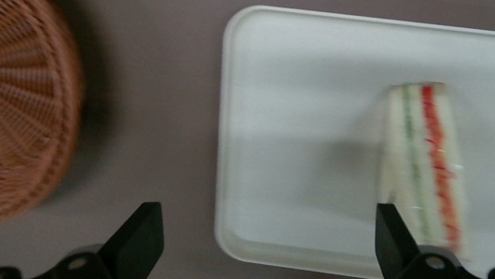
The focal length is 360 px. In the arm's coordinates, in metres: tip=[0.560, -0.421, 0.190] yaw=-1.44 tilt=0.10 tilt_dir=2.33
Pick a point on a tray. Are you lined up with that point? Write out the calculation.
Tray: at (305, 105)
Where the gripper would land: (301, 102)
Error right in the image ~ 0.003 m
Error up in the image ~ -0.003 m
Image right, in the arm's axes = (cos(yaw), sin(yaw)) = (cos(-1.44), sin(-1.44)) = (0.130, -0.991)
Image up, in the arm's axes = (-sin(yaw), cos(yaw)) = (0.991, 0.130)
Move = error right * image right + error up * image up = 0.003 * (0.130, -0.991) + (-0.003) * (0.991, 0.130) = (-0.003, -0.003) m
Target = tip + move = (0.560, -0.421) + (-0.003, -0.003) = (0.557, -0.424) m
Distance to move = sqrt((-0.003)**2 + (-0.003)**2) = 0.004 m
Lined up (within 0.02 m)? 0.004 < 0.02, so yes
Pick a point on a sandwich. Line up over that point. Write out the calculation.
Sandwich: at (427, 162)
Where the gripper would land: (301, 102)
Error right in the image ~ 0.101 m
Error up in the image ~ -0.028 m
Image right, in the arm's axes = (cos(yaw), sin(yaw)) = (cos(-1.44), sin(-1.44)) = (0.130, -0.991)
Image up, in the arm's axes = (-sin(yaw), cos(yaw)) = (0.991, 0.130)
Move = error right * image right + error up * image up = 0.101 * (0.130, -0.991) + (-0.028) * (0.991, 0.130) = (-0.015, -0.104) m
Target = tip + move = (0.560, -0.421) + (-0.015, -0.104) = (0.545, -0.525) m
Distance to move = sqrt((-0.015)**2 + (-0.104)**2) = 0.105 m
Lined up already (within 0.02 m)? 0.105 >= 0.02, so no
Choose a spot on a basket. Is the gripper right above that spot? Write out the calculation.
Basket: at (31, 115)
Where the gripper would land: (301, 102)
Error right in the image ~ -0.269 m
Error up in the image ~ -0.014 m
Image right, in the arm's axes = (cos(yaw), sin(yaw)) = (cos(-1.44), sin(-1.44)) = (0.130, -0.991)
Image up, in the arm's axes = (-sin(yaw), cos(yaw)) = (0.991, 0.130)
Move = error right * image right + error up * image up = -0.269 * (0.130, -0.991) + (-0.014) * (0.991, 0.130) = (-0.049, 0.265) m
Target = tip + move = (0.560, -0.421) + (-0.049, 0.265) = (0.511, -0.156) m
Distance to move = sqrt((-0.049)**2 + 0.265**2) = 0.269 m
Lined up (within 0.02 m)? 0.269 >= 0.02, so no
